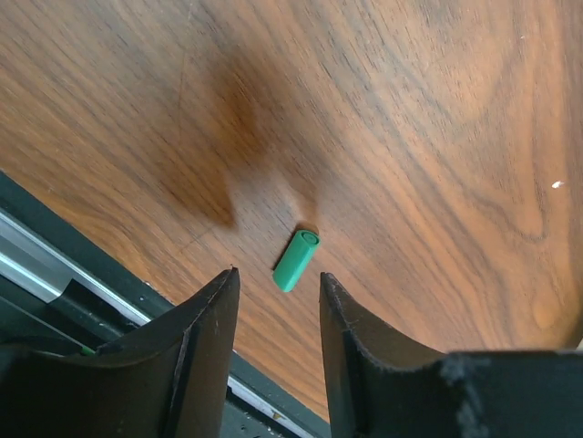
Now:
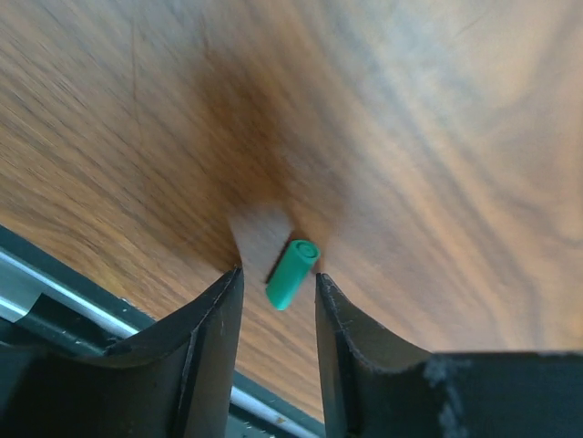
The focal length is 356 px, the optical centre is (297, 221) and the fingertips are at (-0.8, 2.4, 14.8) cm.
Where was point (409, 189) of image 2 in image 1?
[395, 187]
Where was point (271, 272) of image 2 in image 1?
[278, 260]
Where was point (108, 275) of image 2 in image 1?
[137, 259]
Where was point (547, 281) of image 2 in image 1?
[512, 272]
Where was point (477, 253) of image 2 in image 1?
[452, 245]
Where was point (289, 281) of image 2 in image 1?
[293, 267]
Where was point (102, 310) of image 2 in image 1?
[121, 298]
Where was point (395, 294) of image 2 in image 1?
[384, 283]
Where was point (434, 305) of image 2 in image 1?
[417, 294]
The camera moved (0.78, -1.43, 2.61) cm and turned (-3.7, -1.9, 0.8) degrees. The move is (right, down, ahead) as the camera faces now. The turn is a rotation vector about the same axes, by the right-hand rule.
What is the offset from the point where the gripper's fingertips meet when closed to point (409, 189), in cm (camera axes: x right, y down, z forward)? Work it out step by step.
Same point in image 1: (395, 187)
Lens distortion: small
Without the rotation = (395, 187) rotated by (3.7, 1.9, -0.8) degrees = (408, 162)
Shift in y = 162 − 189 = -27 px
Pixels from centre = 162 − 221 = -59 px
Depth = (focal length × move down − pixels from centre × move ahead) ÷ shift = (356 × (-1.43) − (-59) × 2.61) ÷ (-27) = (-509.08 − (-153.99)) ÷ (-27) = -355.09 ÷ (-27) = 13.2 cm
Right of the camera = (x − centre x) × depth ÷ focal length = (409 − 297) × 13.2 ÷ 356 = 4.2 cm
Down from the camera = (y − centre y) × depth ÷ focal length = (189 − 221) × 13.2 ÷ 356 = -1.2 cm
From the fingertips = (right, down, depth) − fingertips = (4.2, -1.2, 13.2) − (-0.8, 2.4, 14.8) = (5.0, -3.6, -1.6) cm
Is that point where the fingertips would close? no
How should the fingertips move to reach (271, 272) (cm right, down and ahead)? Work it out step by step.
Same point in image 1: (278, 260)
Lens distortion: small
Without the rotation = (278, 260) rotated by (3.7, 1.9, -0.8) degrees = (290, 237)
Shift in y = 237 − 272 = -35 px
Pixels from centre = 237 − 221 = 16 px
Depth = (focal length × move down − pixels from centre × move ahead) ÷ shift = (356 × (-1.43) − 16 × 2.61) ÷ (-35) = (-509.08 − 41.76) ÷ (-35) = -550.84 ÷ (-35) = 15.7 cm
Right of the camera = (x − centre x) × depth ÷ focal length = (271 − 297) × 15.7 ÷ 356 = -1.1 cm
Down from the camera = (y − centre y) × depth ÷ focal length = (272 − 221) × 15.7 ÷ 356 = 2.2 cm
From the fingertips = (right, down, depth) − fingertips = (-1.1, 2.2, 15.7) − (-0.8, 2.4, 14.8) = (-0.3, -0.2, 0.9) cm
Is that point where the fingertips would close? maybe
